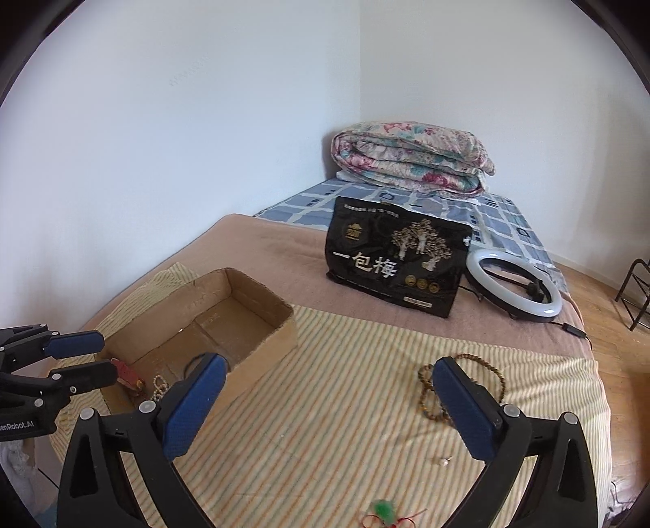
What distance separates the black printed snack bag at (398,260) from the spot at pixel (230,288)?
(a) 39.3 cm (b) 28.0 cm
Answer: b
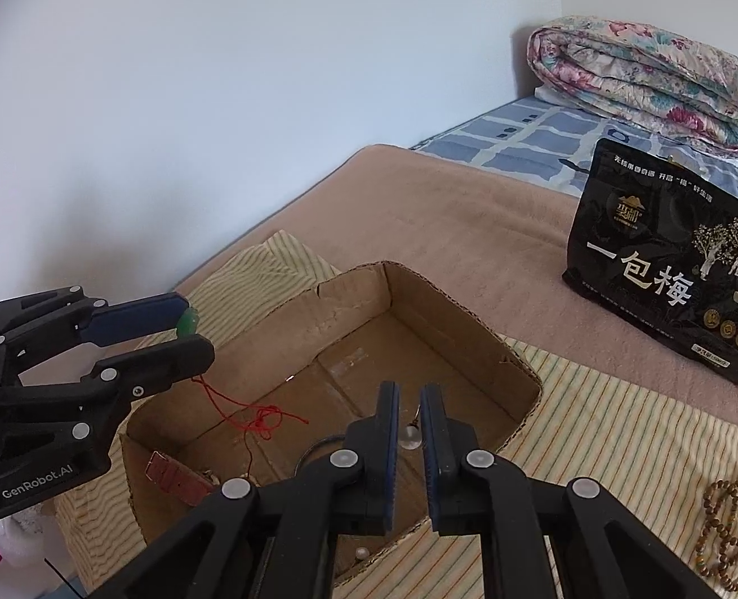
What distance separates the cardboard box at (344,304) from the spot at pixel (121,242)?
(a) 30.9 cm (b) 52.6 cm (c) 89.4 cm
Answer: a
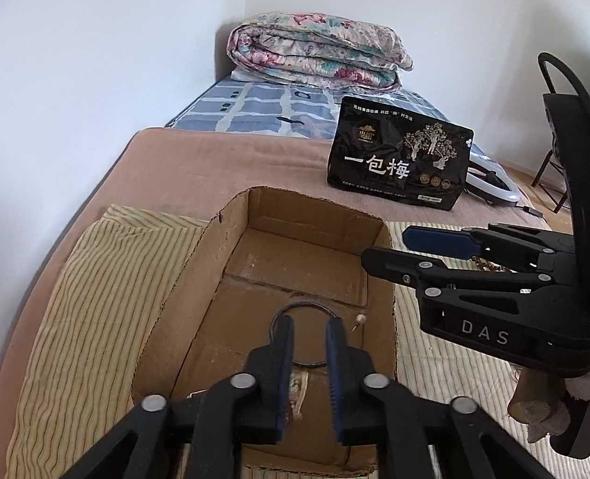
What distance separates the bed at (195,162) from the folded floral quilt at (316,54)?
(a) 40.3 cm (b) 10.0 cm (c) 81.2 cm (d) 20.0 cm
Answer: c
